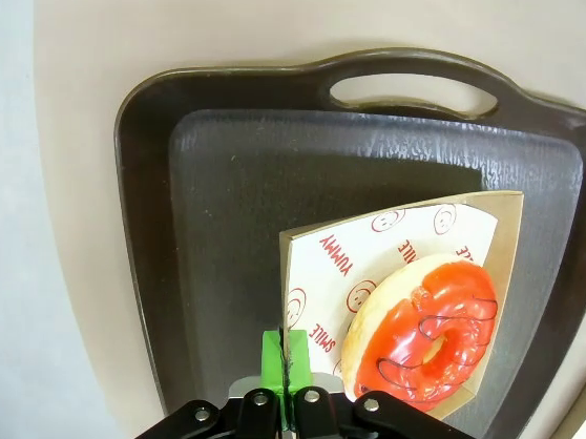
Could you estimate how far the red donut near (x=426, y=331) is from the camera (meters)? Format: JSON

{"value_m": 0.155}

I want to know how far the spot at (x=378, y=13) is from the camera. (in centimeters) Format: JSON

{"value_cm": 16.9}

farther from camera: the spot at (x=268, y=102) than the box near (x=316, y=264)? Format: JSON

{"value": true}

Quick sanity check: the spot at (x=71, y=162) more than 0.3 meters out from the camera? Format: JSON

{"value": false}

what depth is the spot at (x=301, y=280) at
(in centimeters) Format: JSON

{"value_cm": 14.6}

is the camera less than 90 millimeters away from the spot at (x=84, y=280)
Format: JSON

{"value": false}

